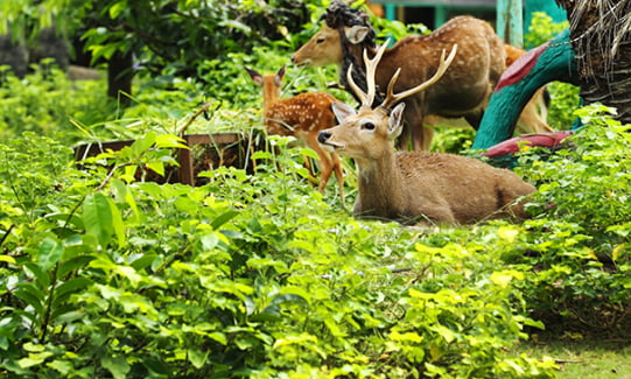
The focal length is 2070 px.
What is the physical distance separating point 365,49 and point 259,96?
308 cm

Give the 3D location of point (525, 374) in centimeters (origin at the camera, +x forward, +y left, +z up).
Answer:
(728, -74, -65)

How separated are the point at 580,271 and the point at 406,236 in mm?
756

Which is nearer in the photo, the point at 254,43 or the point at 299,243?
the point at 299,243

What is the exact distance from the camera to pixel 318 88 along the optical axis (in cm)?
1777

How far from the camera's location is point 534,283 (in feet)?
28.5

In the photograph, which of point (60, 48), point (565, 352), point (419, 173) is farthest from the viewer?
point (60, 48)

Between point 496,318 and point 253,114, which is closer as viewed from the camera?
point 496,318

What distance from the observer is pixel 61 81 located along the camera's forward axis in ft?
99.9

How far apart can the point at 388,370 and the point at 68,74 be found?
3009 centimetres

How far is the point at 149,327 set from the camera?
6216 mm

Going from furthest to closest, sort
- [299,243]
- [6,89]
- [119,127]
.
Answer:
[6,89] > [119,127] > [299,243]

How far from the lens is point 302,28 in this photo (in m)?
21.2

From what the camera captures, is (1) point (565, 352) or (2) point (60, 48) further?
(2) point (60, 48)

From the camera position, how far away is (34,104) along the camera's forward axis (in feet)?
90.9

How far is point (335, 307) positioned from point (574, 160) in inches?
155

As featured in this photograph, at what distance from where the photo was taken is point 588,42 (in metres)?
11.2

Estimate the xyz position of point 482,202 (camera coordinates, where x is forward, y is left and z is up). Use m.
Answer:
(12.20, -0.98, -0.08)

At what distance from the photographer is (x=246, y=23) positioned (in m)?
21.4

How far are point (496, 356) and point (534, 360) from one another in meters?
0.17

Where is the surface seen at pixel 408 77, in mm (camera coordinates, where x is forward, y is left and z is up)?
(14847, -670, 804)

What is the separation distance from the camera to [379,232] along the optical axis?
8961mm

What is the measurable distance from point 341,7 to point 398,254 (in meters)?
6.09
